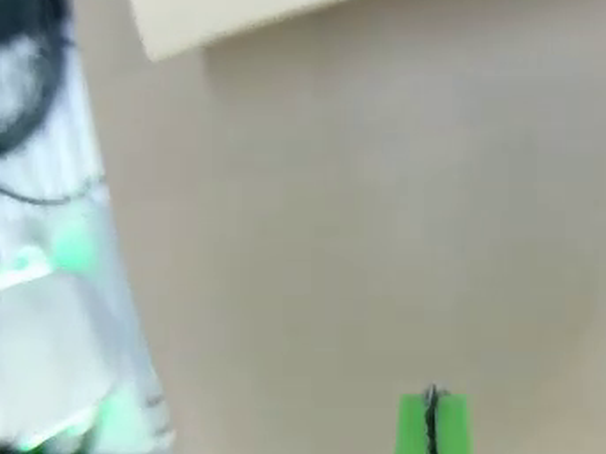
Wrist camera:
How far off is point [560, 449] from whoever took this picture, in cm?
The camera is 33.2 cm from point [560, 449].
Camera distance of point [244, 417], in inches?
Maybe 15.3 in.
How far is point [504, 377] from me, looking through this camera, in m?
Around 0.338 m.
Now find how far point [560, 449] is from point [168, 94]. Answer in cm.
Straight line: 31.2 cm.
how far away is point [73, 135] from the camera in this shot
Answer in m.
The camera is 0.578 m from point [73, 135].
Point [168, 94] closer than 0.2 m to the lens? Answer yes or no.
No
